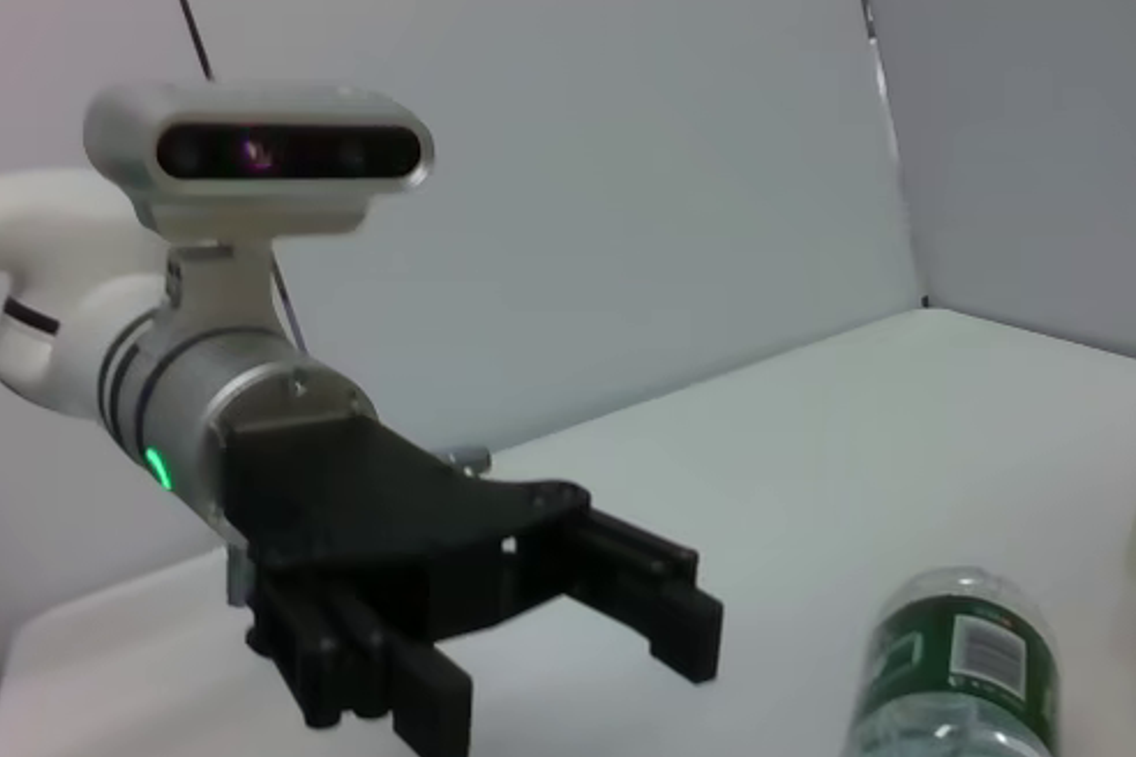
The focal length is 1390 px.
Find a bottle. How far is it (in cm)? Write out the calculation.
Position in the image: (959, 741)
Opposite edges: (848, 735), (1058, 735)
Span in the image = 1058 - 848 = 210 px
True span ~ 5.6 cm
Depth = focal length * true span / span in the image = 1390 * 5.6 / 210 = 37.1 cm
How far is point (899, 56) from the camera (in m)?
0.89
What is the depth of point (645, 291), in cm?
89.9
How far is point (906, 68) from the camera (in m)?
0.89
